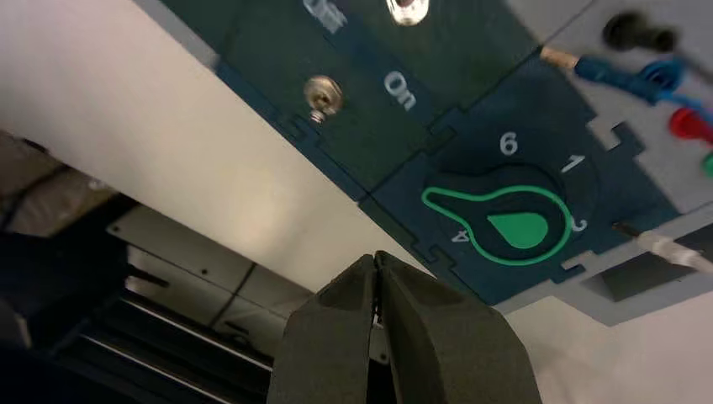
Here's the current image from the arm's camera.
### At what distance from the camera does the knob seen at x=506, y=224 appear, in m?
It's roughly 0.155 meters from the lens.

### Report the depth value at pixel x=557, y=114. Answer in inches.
Depth: 5.8 inches.

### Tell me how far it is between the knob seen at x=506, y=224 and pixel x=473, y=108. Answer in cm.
About 5.2 centimeters, straight-line.

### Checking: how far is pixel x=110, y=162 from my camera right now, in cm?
It's 33.8 centimeters away.

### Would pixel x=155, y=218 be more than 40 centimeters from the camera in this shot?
yes

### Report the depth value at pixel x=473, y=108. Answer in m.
0.154 meters or so.

